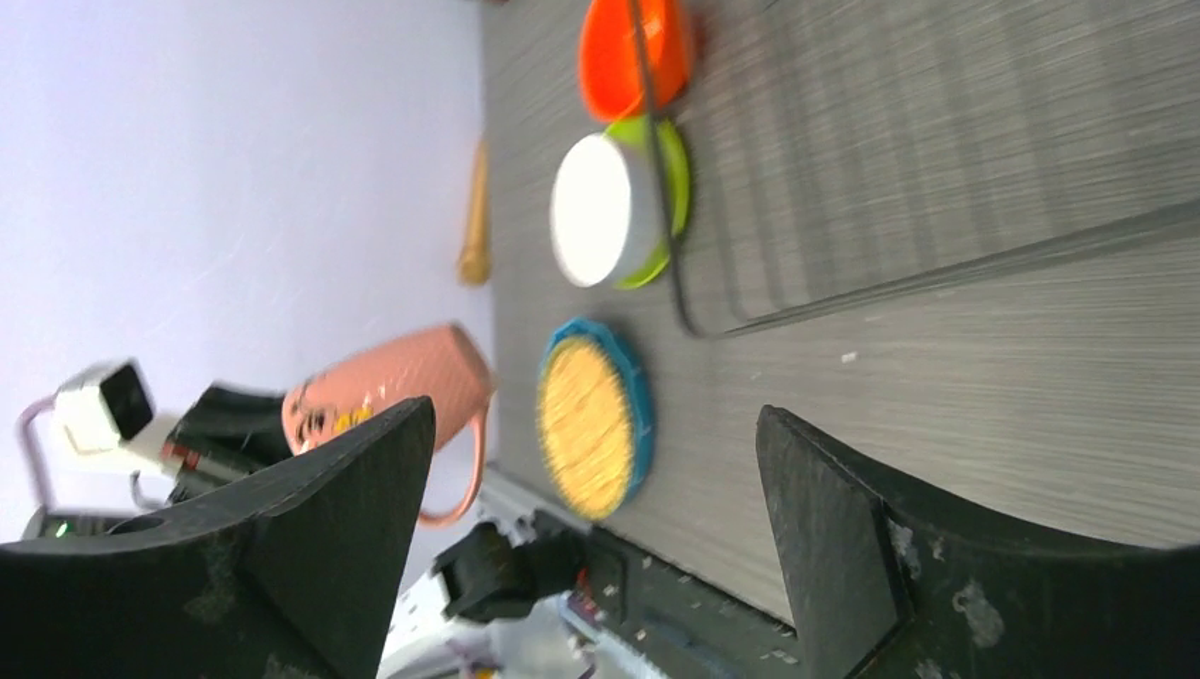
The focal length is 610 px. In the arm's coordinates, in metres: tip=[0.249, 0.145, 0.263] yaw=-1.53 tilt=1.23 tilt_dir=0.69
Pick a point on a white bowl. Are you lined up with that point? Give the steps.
White bowl: pixel (606, 215)
Where the gripper would land, going straight down: (1069, 370)
Gap right in the image: about -0.280 m
Gap up in the image: about 0.102 m
Image right, in the arm's axes = (cos(yaw), sin(yaw)) = (cos(-1.53), sin(-1.53)) = (0.041, -0.999)
Image up, in the arm's axes = (-sin(yaw), cos(yaw)) = (0.999, 0.041)
Move = gap right * image right + gap up * image up = -0.280 * (0.041, -0.999) + 0.102 * (0.999, 0.041) = (0.090, 0.284) m
Goal = tip + move = (0.249, 0.145) + (0.090, 0.284) = (0.339, 0.429) m
Distance to move = sqrt(0.090^2 + 0.284^2) = 0.298 m
Lined up (within 0.02 m)? 0.298 >= 0.02, so no
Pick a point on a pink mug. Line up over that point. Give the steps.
Pink mug: pixel (426, 364)
Where the gripper would land, going straight down: (1069, 370)
Gap right in the image: about -0.213 m
Gap up in the image: about -0.003 m
Image right, in the arm's axes = (cos(yaw), sin(yaw)) = (cos(-1.53), sin(-1.53)) = (0.041, -0.999)
Image up, in the arm's axes = (-sin(yaw), cos(yaw)) = (0.999, 0.041)
Move = gap right * image right + gap up * image up = -0.213 * (0.041, -0.999) + (-0.003) * (0.999, 0.041) = (-0.012, 0.213) m
Goal = tip + move = (0.249, 0.145) + (-0.012, 0.213) = (0.237, 0.358) m
Distance to move = sqrt((-0.012)^2 + 0.213^2) = 0.213 m
Lined up before moving (within 0.02 m)? 0.213 >= 0.02, so no
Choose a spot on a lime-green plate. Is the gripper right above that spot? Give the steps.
Lime-green plate: pixel (627, 130)
Where the gripper would land, going straight down: (1069, 370)
Gap right in the image: about -0.291 m
Gap up in the image: about 0.174 m
Image right, in the arm's axes = (cos(yaw), sin(yaw)) = (cos(-1.53), sin(-1.53)) = (0.041, -0.999)
Image up, in the arm's axes = (-sin(yaw), cos(yaw)) = (0.999, 0.041)
Move = gap right * image right + gap up * image up = -0.291 * (0.041, -0.999) + 0.174 * (0.999, 0.041) = (0.162, 0.298) m
Goal = tip + move = (0.249, 0.145) + (0.162, 0.298) = (0.411, 0.443) m
Distance to move = sqrt(0.162^2 + 0.298^2) = 0.339 m
Lined up (within 0.02 m)? 0.339 >= 0.02, so no
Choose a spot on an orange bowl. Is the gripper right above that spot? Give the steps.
Orange bowl: pixel (610, 74)
Where the gripper would land, going straight down: (1069, 370)
Gap right in the image: about -0.309 m
Gap up in the image: about 0.225 m
Image right, in the arm's axes = (cos(yaw), sin(yaw)) = (cos(-1.53), sin(-1.53)) = (0.041, -0.999)
Image up, in the arm's axes = (-sin(yaw), cos(yaw)) = (0.999, 0.041)
Move = gap right * image right + gap up * image up = -0.309 * (0.041, -0.999) + 0.225 * (0.999, 0.041) = (0.212, 0.318) m
Goal = tip + move = (0.249, 0.145) + (0.212, 0.318) = (0.461, 0.463) m
Distance to move = sqrt(0.212^2 + 0.318^2) = 0.382 m
Lined up (within 0.02 m)? 0.382 >= 0.02, so no
